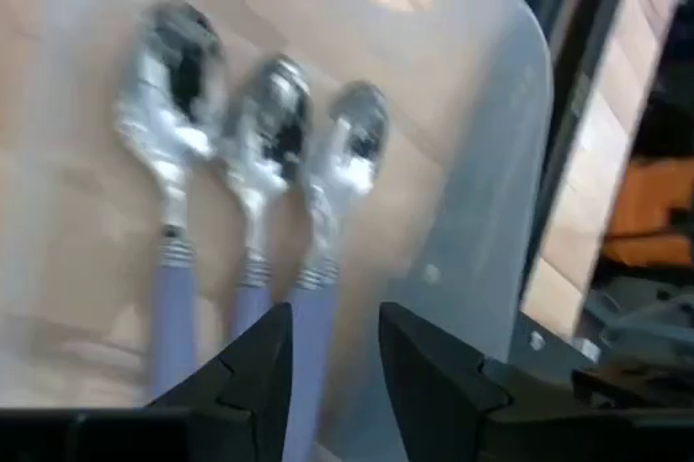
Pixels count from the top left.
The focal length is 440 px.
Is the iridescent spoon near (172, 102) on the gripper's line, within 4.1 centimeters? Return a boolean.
False
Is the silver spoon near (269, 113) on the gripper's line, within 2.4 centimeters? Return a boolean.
False
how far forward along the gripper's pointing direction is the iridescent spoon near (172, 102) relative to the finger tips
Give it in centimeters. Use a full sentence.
The approach depth from the fingertips to the iridescent spoon near (172, 102) is about 4.7 centimeters.
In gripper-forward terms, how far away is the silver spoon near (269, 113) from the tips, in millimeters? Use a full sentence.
The silver spoon near (269, 113) lies ahead of the gripper tips, along the gripper axis, by 62 millimeters.
